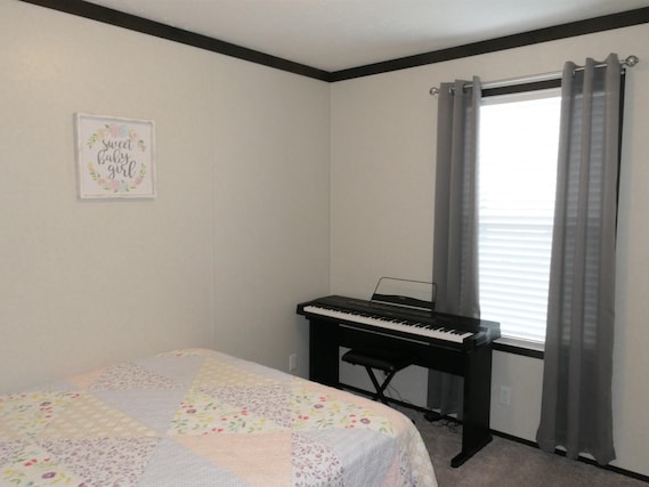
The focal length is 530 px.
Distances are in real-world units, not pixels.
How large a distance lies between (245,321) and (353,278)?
3.08ft

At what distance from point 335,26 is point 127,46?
114 cm

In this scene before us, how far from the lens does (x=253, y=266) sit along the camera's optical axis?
355 centimetres

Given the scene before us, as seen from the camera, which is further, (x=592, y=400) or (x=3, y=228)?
(x=592, y=400)

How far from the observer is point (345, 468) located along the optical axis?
1862mm

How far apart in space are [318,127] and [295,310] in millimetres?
1376

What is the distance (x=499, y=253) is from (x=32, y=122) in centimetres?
270

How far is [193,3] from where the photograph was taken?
8.75 feet

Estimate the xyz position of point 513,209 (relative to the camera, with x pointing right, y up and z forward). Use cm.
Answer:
(117, 21, 328)

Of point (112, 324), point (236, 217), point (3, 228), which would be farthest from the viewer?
point (236, 217)

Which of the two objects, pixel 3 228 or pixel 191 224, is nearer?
pixel 3 228

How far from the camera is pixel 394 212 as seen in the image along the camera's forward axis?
12.4 ft

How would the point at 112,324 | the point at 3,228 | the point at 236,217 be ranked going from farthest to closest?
the point at 236,217
the point at 112,324
the point at 3,228

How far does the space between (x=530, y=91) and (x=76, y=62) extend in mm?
2493

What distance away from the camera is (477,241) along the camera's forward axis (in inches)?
131

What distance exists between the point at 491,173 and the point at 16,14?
8.85 ft

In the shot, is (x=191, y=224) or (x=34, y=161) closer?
(x=34, y=161)

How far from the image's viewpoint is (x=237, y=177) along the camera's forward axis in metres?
3.41

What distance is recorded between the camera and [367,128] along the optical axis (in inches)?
152

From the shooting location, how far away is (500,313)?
3.38 meters

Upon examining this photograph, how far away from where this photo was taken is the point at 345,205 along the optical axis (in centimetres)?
404

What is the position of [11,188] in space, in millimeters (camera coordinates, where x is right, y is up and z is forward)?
(-1431, 251, 2418)

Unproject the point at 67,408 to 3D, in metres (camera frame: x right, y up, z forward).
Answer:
(-1.08, -0.70, 2.22)
